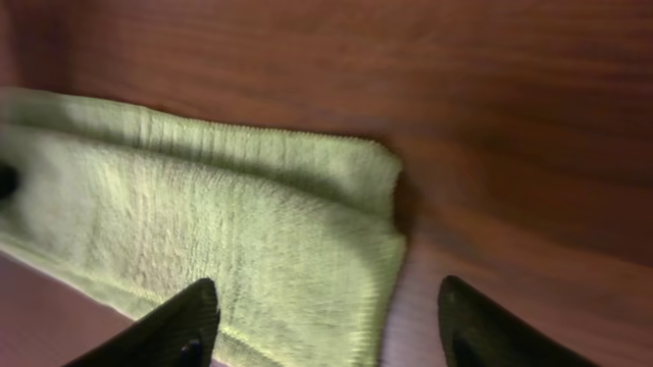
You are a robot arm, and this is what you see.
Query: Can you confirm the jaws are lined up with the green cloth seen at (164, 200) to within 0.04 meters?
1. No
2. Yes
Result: 1. No
